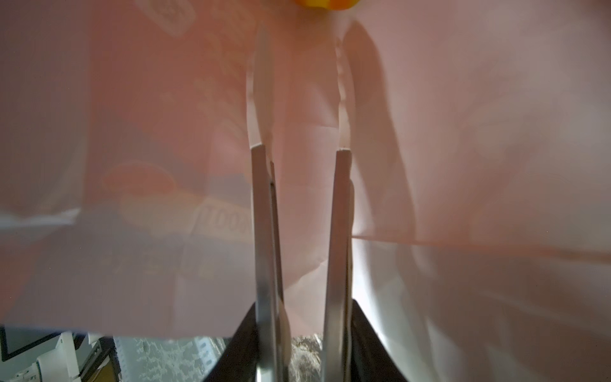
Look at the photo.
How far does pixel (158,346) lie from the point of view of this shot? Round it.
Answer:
Roughly 39 centimeters from the viewpoint.
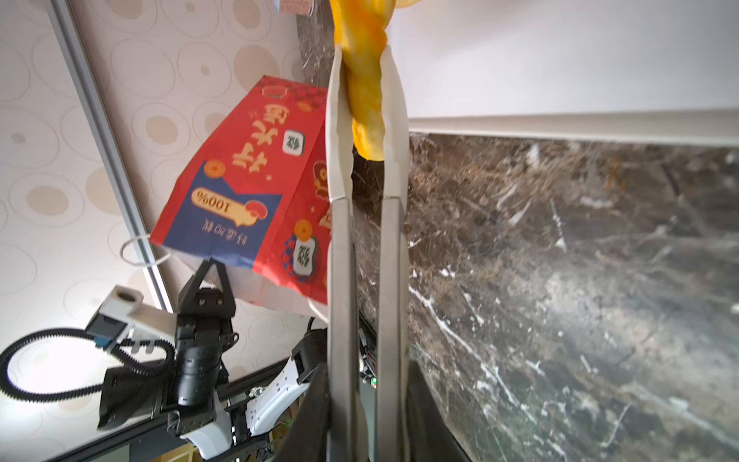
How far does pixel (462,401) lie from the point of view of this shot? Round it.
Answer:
Roughly 31 centimeters from the viewpoint.
